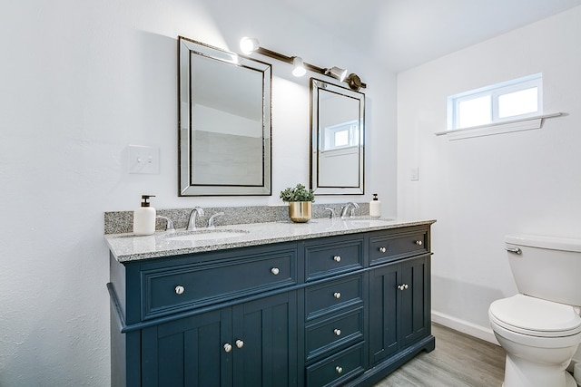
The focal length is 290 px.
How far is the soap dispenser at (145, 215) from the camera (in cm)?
125.2
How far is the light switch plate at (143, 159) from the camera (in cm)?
137.4
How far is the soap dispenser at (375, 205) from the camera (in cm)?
221.5
